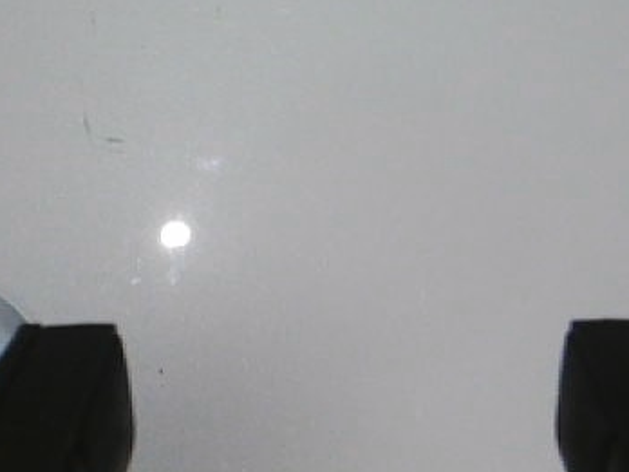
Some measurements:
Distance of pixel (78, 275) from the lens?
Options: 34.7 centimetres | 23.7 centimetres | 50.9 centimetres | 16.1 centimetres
50.9 centimetres

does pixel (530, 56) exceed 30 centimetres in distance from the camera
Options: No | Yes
Yes

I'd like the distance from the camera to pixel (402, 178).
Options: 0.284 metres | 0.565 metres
0.565 metres

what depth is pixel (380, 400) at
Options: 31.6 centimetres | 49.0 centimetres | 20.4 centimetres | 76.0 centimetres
49.0 centimetres

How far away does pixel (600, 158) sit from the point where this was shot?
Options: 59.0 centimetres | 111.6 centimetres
59.0 centimetres

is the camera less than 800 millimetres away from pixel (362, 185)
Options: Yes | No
Yes

